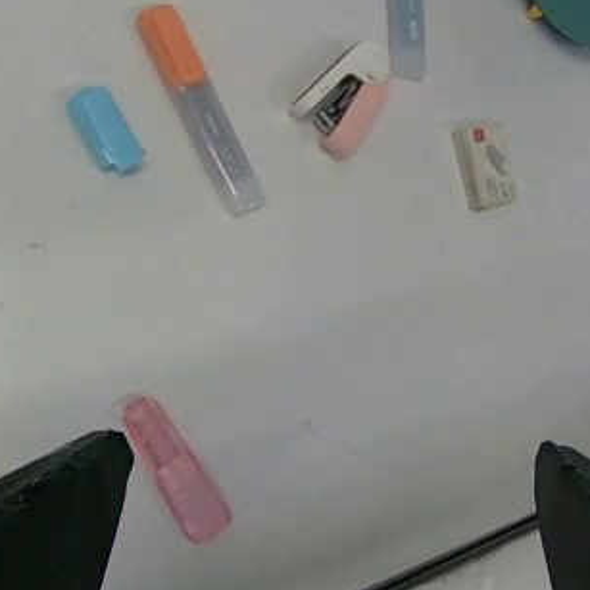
Input: Which has the lower depth value, the pink stapler at (346, 95) or the blue cap at (95, 114)? Reply in plain English.
Output: Going with the blue cap.
Input: Which has the lower depth value, the small white box at (479, 141) or the orange highlighter at (162, 31)? Reply in plain English.
Output: Going with the orange highlighter.
Input: Planning a pinch grasp: is the pink stapler at (346, 95) narrower than the 80 millimetres finger gap? Yes or no?
Output: Yes
Input: Do you know how wide the pink highlighter at (193, 496) is? Reply in plain English.
Output: It's about 25 millimetres across.
Input: How much length does the small white box at (479, 141) have? Reply in plain English.
Output: around 57 millimetres
Input: length the pink highlighter at (193, 496) please
Reply in plain English.
Output: It's 86 millimetres long.
